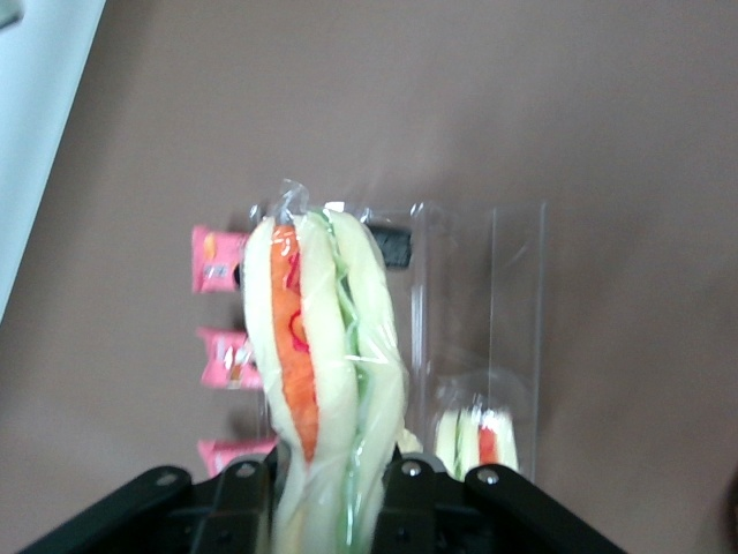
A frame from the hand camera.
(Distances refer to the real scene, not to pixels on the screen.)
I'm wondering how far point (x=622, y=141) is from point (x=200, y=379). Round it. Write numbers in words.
Forty-eight centimetres.
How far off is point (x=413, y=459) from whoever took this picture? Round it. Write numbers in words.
Eleven centimetres.
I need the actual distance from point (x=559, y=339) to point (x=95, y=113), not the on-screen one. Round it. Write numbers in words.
Fifty-two centimetres.
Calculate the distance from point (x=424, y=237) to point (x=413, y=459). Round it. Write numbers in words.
Thirty-three centimetres.
